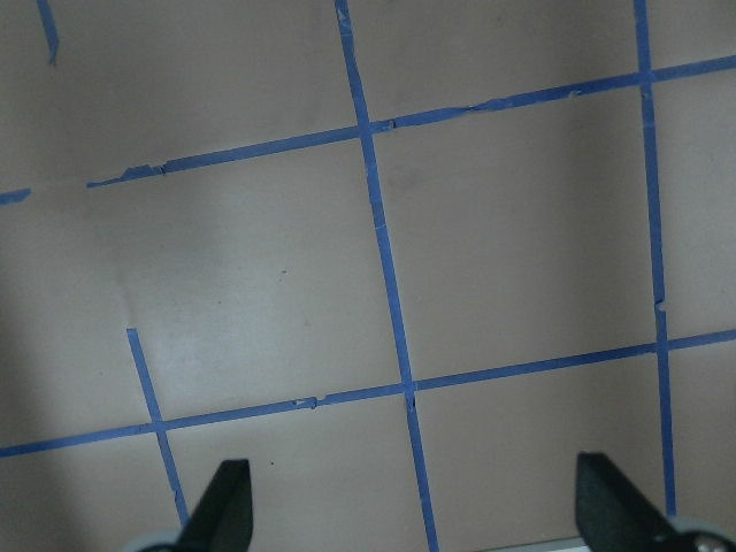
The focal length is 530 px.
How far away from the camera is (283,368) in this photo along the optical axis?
1.668ft

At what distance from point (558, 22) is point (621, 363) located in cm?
30.8

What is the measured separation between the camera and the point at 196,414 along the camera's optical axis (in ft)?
1.707

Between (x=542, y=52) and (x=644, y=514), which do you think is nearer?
(x=644, y=514)

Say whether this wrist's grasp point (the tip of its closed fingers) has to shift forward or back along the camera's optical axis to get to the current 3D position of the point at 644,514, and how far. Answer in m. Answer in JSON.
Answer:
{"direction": "back", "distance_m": 0.048}

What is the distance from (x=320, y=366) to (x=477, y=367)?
0.149m

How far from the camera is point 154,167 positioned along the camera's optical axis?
47.0 cm

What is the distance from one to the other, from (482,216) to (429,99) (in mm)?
111

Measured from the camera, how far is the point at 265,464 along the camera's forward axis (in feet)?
1.740

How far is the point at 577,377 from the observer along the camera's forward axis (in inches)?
19.88

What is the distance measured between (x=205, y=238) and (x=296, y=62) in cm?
17.3

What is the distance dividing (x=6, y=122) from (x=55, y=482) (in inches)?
13.85

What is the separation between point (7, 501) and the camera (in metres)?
0.546

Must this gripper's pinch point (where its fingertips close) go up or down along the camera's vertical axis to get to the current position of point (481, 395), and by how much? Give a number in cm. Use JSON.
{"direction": "down", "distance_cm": 5.6}

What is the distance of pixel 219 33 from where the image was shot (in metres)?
0.446

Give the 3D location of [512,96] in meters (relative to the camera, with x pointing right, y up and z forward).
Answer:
(0.120, 0.152, 0.451)

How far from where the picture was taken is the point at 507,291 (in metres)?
0.488

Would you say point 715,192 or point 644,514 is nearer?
point 644,514

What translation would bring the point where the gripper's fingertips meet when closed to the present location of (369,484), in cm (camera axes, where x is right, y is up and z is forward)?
(-1.2, -15.1, 37.3)

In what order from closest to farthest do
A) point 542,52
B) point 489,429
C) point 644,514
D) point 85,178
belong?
point 644,514, point 542,52, point 85,178, point 489,429

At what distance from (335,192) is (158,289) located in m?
0.187

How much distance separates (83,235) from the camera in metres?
0.485

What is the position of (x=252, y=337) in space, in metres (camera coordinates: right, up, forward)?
(-0.111, -0.058, 0.502)

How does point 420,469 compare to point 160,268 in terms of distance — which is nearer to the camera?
point 160,268

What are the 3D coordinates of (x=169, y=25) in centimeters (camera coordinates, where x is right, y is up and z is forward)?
(-16.7, 20.9, 44.5)

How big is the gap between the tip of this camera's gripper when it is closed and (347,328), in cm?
34.0

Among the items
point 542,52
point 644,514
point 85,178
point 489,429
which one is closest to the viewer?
point 644,514
